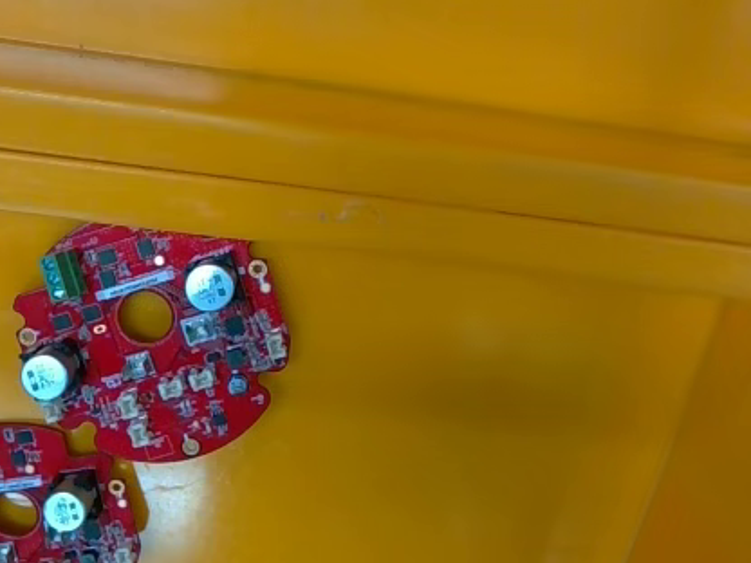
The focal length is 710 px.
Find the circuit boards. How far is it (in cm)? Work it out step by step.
Position in the image: (152, 340)
Edges: (21, 330), (286, 362)
Size in pixels = sqrt((286 - 21)**2 + (362 - 330)**2) = 267 px
True size ~ 9.4 cm
Depth = focal length * true size / size in pixels = 710 * 9.4 / 267 = 25.0 cm
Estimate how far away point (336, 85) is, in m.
0.228
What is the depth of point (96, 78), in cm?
19.2
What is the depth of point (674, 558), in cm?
27.4
